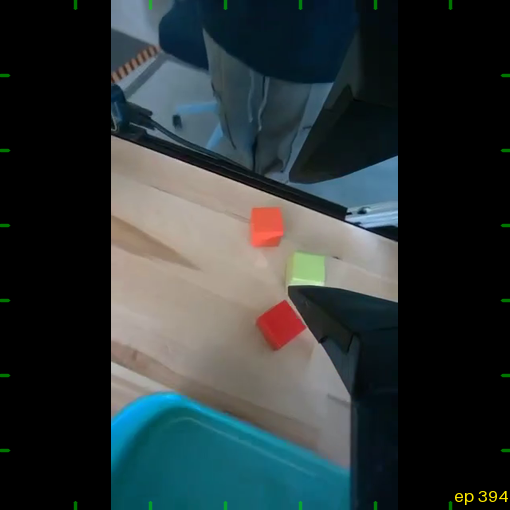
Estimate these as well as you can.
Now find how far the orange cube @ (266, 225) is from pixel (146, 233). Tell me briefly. Measured in 3D, the distance from pixel (146, 233) to the orange cube @ (266, 225) is 126 mm.
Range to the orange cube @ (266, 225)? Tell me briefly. In this image, the depth of the orange cube @ (266, 225) is roughly 259 mm.
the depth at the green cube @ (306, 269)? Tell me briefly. In this image, the depth of the green cube @ (306, 269) is roughly 239 mm.
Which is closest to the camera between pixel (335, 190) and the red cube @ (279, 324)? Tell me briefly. Between pixel (335, 190) and the red cube @ (279, 324), the lens is nearest to the red cube @ (279, 324).
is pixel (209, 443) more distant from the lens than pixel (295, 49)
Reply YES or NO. NO.
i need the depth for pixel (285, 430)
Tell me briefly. Pixel (285, 430) lies at roughly 209 mm from the camera.
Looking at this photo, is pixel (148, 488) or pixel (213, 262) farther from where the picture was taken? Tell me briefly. Of the pair pixel (148, 488) and pixel (213, 262), the one farther out is pixel (213, 262).
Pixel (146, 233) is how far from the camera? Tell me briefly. Pixel (146, 233) appears at a camera distance of 269 mm.
